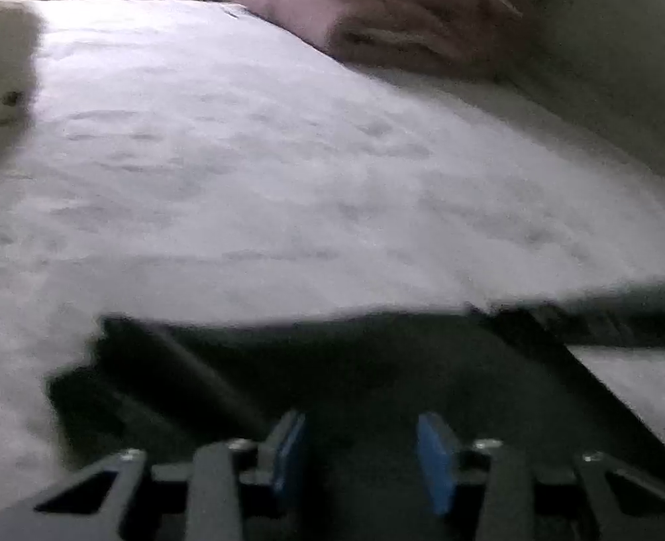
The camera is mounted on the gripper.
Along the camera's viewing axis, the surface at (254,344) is 0.185 metres out.
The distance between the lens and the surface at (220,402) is 0.159 metres.
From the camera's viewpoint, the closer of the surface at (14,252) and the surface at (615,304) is the surface at (615,304).
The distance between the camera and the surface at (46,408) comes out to 0.165 metres.
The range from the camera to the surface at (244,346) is 0.183 metres.
